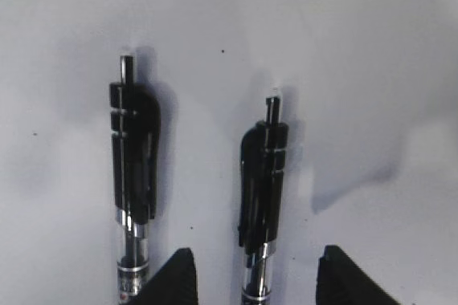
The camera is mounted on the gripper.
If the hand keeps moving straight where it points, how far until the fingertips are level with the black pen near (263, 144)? 0.026 m
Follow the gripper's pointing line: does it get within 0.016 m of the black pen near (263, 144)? no
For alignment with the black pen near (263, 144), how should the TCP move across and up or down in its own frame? right 0.003 m, then up 0.028 m
